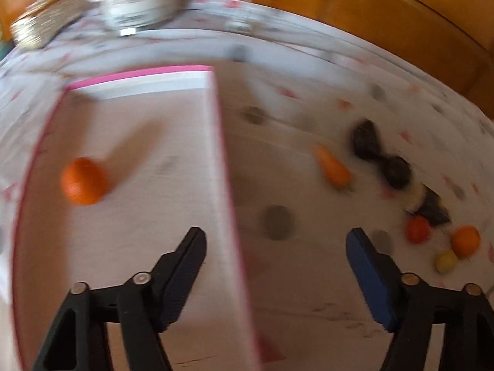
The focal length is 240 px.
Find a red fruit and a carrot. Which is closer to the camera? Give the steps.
Red fruit: at (418, 230), depth ≈ 20.1 cm
Carrot: at (334, 168), depth ≈ 22.1 cm
Compare the depths: 20.1 < 22.1
Closer to the camera: red fruit
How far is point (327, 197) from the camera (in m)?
0.218
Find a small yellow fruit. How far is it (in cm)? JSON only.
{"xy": [447, 261], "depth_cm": 18.8}
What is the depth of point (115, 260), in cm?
13.9
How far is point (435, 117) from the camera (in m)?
0.350
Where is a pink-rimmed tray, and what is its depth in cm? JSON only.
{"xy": [216, 145], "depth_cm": 18.3}
